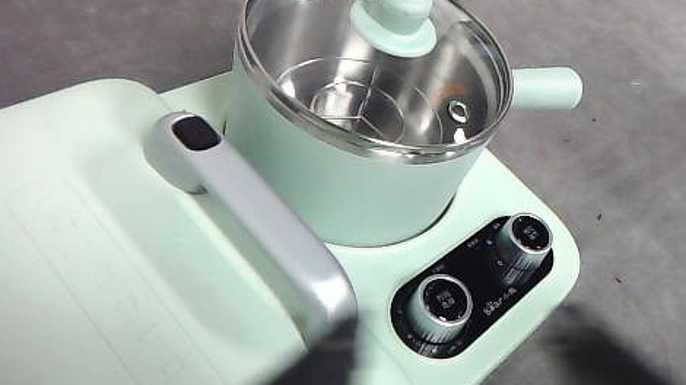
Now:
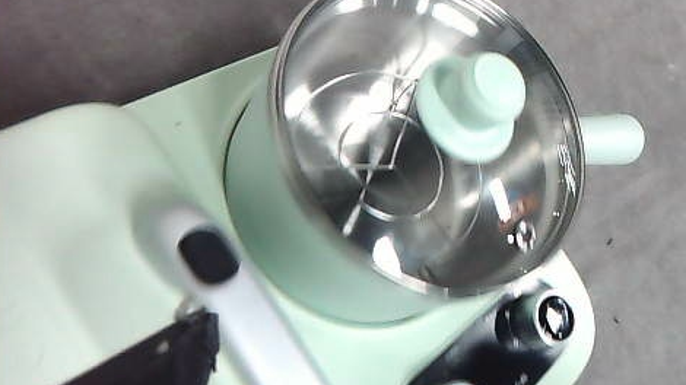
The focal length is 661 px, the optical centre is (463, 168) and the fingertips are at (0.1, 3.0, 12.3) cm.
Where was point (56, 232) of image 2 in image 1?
[84, 149]
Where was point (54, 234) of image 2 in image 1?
[83, 150]
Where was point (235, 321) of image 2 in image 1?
[218, 175]
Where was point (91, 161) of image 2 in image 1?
[111, 108]
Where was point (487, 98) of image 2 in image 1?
out of view
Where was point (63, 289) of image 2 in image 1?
[91, 184]
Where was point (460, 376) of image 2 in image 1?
[443, 272]
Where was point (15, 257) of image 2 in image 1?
[54, 167]
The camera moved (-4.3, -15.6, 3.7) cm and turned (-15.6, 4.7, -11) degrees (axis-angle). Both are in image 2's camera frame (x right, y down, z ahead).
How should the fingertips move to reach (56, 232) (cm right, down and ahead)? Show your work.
Match in image 1: (84, 149)
Lens distortion: small
With the camera's turn undone = (84, 149) rotated by (15.6, -4.7, 11) degrees = (11, -131)
Parallax in y = -131 - 232 = -363 px
Pixels from centre = -131 - 168 = -299 px
Depth = (focal length * move down - pixels from centre * move ahead) / parallax = (661 * (-15.6) - (-299) * 3.7) / (-363) = (-10311.6 - (-1106.3)) / (-363) = -9205.3 / (-363) = 25.4 cm
Right of the camera = (x - centre x) * depth / focal length = (56 - 463) * 25.4 / 661 = -15.6 cm
Down from the camera = (y - centre y) * depth / focal length = (232 - 168) * 25.4 / 661 = 2.5 cm
Offset = (right, down, depth) - fingertips = (-15.6, 2.5, 25.4) - (0.1, 3.0, 12.3) = (-15.7, -0.5, 13.1) cm
Would the fingertips close on that exact spot? no
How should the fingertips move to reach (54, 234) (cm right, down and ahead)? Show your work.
Match in image 1: (83, 150)
Lens distortion: small
With the camera's turn undone = (83, 150) rotated by (15.6, -4.7, 11) degrees = (10, -130)
Parallax in y = -130 - 234 = -364 px
Pixels from centre = -130 - 168 = -298 px
Depth = (focal length * move down - pixels from centre * move ahead) / parallax = (661 * (-15.6) - (-298) * 3.7) / (-364) = (-10311.6 - (-1102.6)) / (-364) = -9209 / (-364) = 25.3 cm
Right of the camera: about -15.5 cm
Down from the camera: about 2.5 cm
Offset = (right, down, depth) - fingertips = (-15.5, 2.5, 25.3) - (0.1, 3.0, 12.3) = (-15.6, -0.5, 13.0) cm
Would the fingertips close on that exact spot? no
